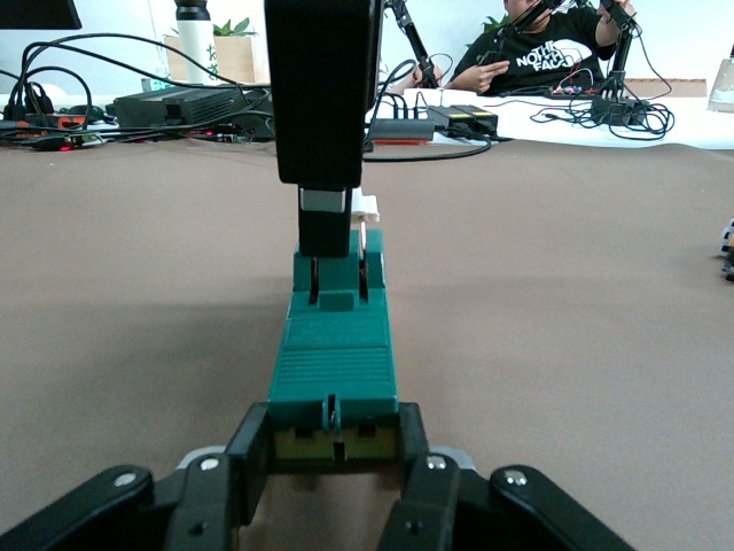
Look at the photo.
From the camera's point of view, is the surface at (219, 193) more than 0.3 m away?
Answer: yes
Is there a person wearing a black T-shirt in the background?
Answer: Yes, a person in a black T-shirt is in the background.
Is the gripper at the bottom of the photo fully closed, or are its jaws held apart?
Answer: Its jaws are held apart, with a teal and black object between them.
Depth estimate for the cluttered white bench at (539, 116), please.
Answer: 0.830 m
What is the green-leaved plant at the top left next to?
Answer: A white bottle with a black lid
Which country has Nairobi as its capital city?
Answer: Nairobi is the capital city of Kenya.
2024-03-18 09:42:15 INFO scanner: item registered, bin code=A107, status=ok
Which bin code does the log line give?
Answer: A107
